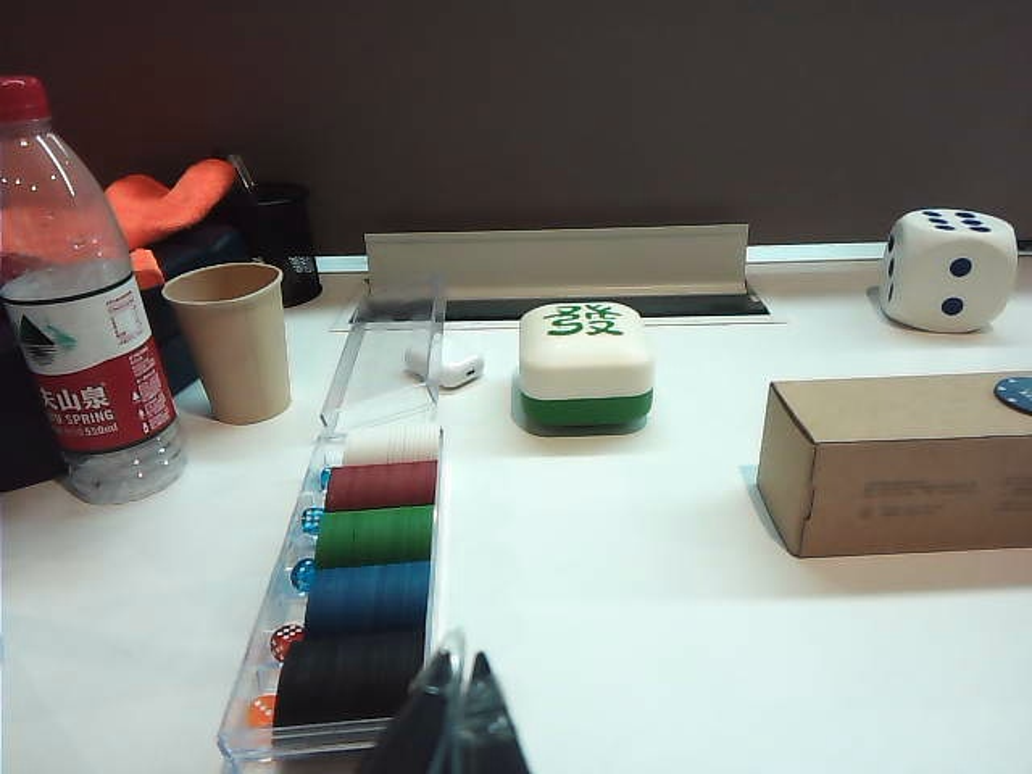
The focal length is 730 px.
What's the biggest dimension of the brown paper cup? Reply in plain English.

I'd put the brown paper cup at 0.110 m.

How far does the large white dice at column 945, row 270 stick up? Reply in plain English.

It's 0.081 m tall.

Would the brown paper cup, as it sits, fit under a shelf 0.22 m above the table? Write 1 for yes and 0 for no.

1

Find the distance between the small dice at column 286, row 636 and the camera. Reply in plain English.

It's 0.304 m away.

